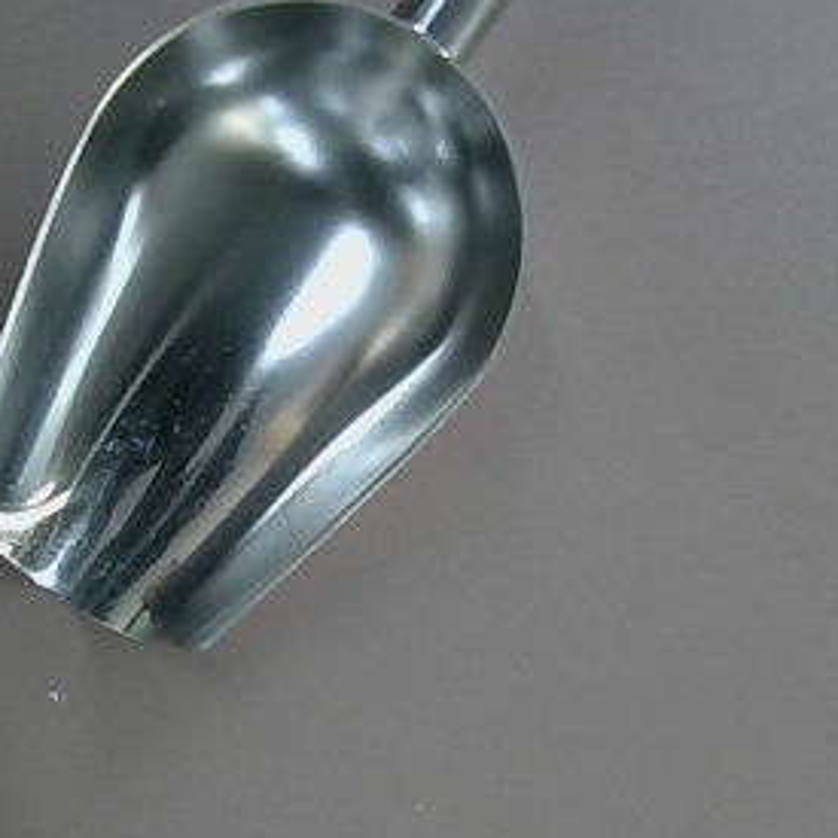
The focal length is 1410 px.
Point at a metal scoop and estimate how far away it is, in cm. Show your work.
Pixel: (269, 281)
Edge pixels: (95, 114), (512, 286)
Apparent size = sqrt((512 - 95)^2 + (286 - 114)^2) = 451 px
Actual size ≈ 9.3 cm
Distance from the camera = focal length * actual size / apparent size = 1410 * 9.3 / 451 = 29.1 cm
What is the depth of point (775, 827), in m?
0.344
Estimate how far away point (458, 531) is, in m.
0.337
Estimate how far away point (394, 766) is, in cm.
34.1
